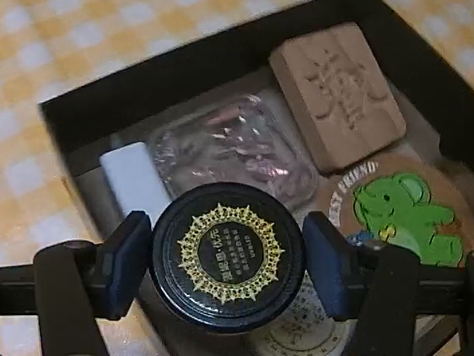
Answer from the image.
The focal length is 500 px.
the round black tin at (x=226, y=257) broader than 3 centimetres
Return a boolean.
True
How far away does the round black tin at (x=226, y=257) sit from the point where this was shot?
5.3 inches
